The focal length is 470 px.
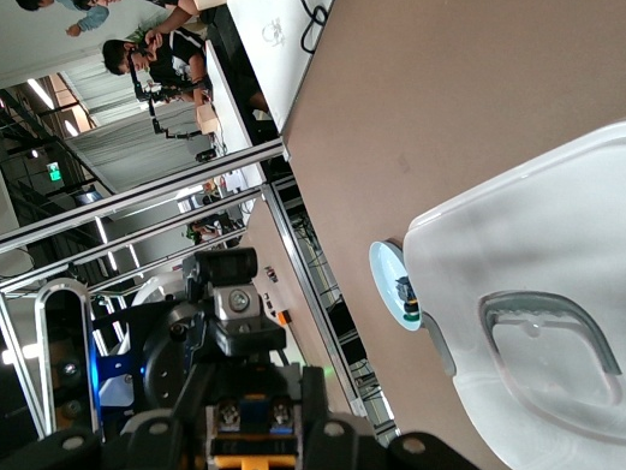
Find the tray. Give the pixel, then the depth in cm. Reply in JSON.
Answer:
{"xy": [577, 237], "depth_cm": 24.0}

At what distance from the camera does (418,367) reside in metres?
1.014

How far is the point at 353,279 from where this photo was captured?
4.060ft

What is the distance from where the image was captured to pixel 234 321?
6.61 inches

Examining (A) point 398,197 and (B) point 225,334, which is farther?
(A) point 398,197

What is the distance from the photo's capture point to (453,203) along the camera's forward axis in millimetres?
338

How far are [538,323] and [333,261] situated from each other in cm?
107.9

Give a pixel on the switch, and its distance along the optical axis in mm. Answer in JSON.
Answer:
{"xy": [254, 466], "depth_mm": 132}

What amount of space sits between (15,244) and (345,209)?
905mm

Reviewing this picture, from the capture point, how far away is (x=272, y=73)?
1.232 m

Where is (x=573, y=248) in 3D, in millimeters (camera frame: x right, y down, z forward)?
(134, 7, 245)

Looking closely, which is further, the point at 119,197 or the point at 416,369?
the point at 119,197

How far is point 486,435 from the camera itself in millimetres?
429

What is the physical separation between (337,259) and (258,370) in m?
1.165

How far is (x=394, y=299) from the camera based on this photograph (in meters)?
0.935

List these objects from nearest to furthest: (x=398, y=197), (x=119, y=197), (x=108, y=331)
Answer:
(x=108, y=331)
(x=398, y=197)
(x=119, y=197)

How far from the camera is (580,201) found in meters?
0.229

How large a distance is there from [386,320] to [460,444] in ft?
0.977

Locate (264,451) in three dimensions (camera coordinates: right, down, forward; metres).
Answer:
(-0.014, 0.062, 0.133)
